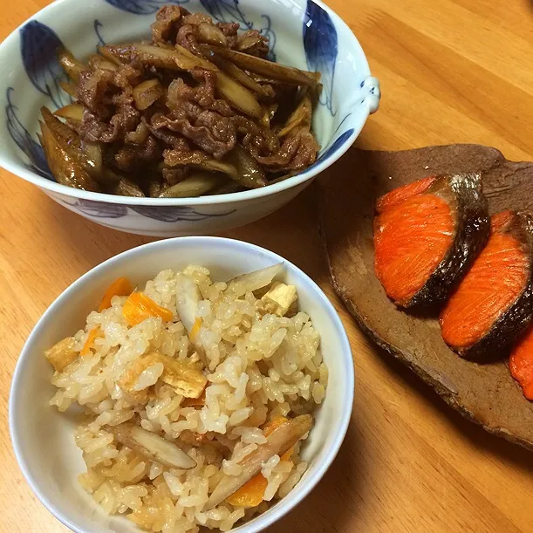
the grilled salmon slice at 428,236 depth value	15.2 in.
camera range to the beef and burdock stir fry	15.0 in.
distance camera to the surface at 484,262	15.0 in.
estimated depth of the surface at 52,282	16.0 in.
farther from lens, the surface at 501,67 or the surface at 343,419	The surface at 501,67.
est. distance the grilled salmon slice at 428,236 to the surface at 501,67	6.2 in.
